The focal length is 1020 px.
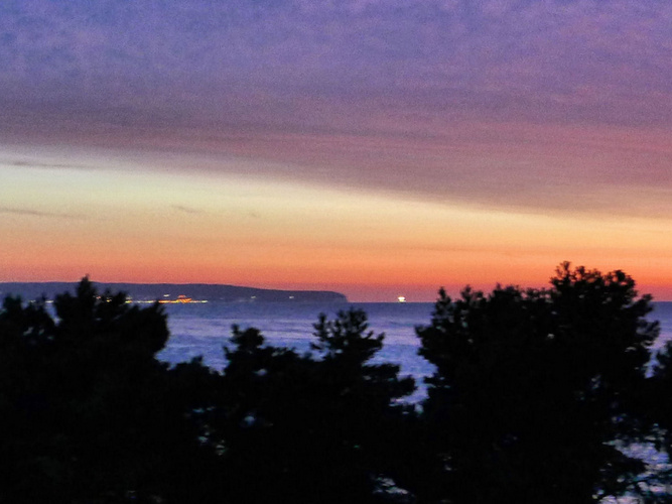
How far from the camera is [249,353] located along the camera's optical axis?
55.8 feet

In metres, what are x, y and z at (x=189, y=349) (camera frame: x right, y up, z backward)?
(-10.00, -6.77, -72.80)

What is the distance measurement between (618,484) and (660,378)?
193cm

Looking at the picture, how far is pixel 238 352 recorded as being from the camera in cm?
1719

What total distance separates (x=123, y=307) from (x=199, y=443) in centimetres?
368

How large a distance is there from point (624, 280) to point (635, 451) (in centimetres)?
1463

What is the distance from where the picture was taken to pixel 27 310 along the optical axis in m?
18.5

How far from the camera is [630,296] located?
18.3 m

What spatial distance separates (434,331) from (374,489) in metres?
3.58

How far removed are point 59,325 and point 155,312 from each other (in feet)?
5.40

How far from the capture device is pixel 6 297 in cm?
1924

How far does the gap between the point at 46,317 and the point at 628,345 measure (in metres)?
10.3

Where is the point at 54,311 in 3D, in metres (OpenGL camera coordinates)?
(-4.91, -1.06, -18.79)

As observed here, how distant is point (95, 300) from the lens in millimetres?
18400

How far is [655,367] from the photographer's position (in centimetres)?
1754

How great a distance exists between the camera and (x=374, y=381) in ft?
53.9

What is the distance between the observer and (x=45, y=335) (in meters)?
18.1

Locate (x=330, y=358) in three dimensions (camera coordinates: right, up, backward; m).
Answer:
(-0.06, -1.70, -16.49)
